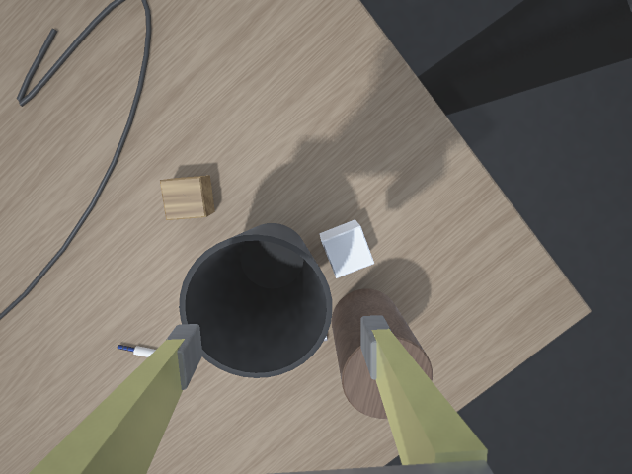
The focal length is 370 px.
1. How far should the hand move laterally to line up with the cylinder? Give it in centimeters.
right by 3.8
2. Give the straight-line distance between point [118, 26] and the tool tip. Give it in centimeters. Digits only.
24.0
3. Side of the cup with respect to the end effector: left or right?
left
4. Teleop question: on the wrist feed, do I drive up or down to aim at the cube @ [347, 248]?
up
